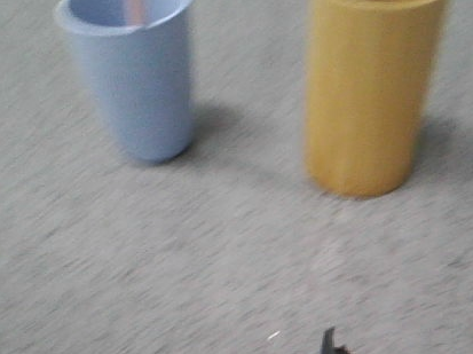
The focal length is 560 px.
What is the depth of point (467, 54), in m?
0.52
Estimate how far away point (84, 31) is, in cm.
32.6
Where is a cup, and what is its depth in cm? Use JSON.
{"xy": [133, 67], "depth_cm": 34.2}
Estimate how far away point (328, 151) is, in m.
0.36
